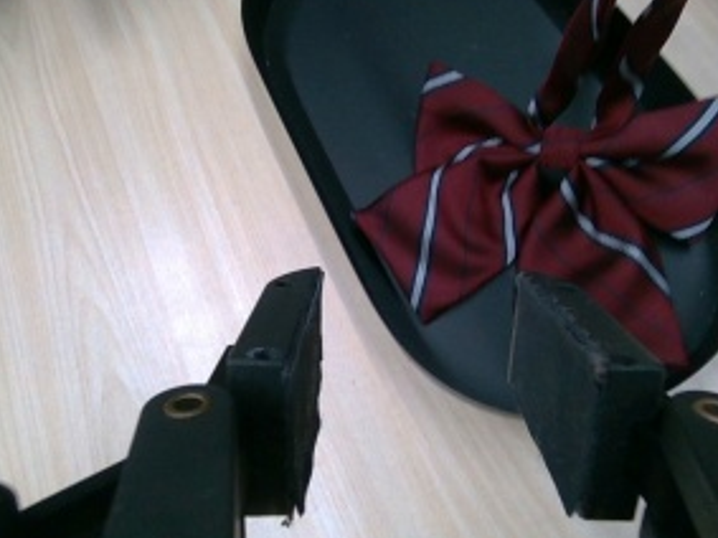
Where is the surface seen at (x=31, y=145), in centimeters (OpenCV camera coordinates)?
(-18.7, -7.1, 31.6)

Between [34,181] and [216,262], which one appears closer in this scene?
[216,262]

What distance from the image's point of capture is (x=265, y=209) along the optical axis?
0.908 ft

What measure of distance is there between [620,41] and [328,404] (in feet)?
0.681

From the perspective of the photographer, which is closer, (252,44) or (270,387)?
(270,387)

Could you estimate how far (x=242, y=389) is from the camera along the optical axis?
72mm

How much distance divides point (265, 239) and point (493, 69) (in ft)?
0.467

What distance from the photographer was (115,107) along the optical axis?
314 mm

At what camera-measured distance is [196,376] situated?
10.05 inches

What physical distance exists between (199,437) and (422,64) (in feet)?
0.851

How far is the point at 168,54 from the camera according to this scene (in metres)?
0.320

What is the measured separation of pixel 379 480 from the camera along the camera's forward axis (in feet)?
0.743

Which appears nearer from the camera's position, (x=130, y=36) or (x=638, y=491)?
(x=638, y=491)

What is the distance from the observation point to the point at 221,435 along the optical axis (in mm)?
63

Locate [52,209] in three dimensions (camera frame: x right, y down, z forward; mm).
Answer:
(-166, -32, 300)

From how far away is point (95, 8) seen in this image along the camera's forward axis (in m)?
0.343

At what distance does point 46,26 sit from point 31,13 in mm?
18

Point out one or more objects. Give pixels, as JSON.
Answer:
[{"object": "bow tie", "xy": [556, 201]}]
